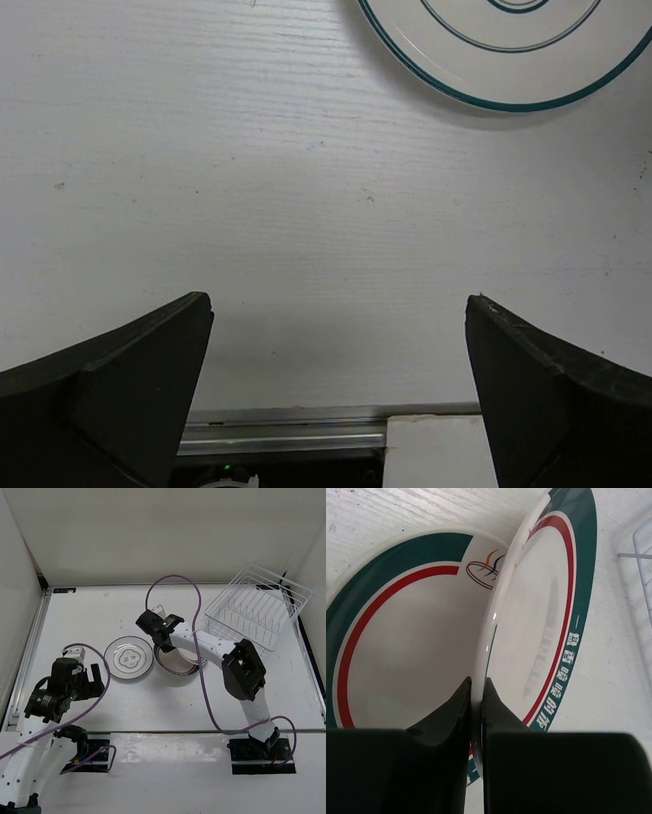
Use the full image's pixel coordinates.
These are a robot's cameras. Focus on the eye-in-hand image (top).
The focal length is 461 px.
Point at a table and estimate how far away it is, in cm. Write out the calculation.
Position in the image: (338, 204)
Edge pixels: (360, 13), (360, 402)
Size in pixels = 402 − 13 = 389 px
Physical size ≈ 23.2 cm
Depth = focal length × physical size / size in pixels = 461 × 23.2 / 389 = 27.5 cm
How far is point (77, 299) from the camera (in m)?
0.256
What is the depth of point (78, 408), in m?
0.079
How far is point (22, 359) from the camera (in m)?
0.258
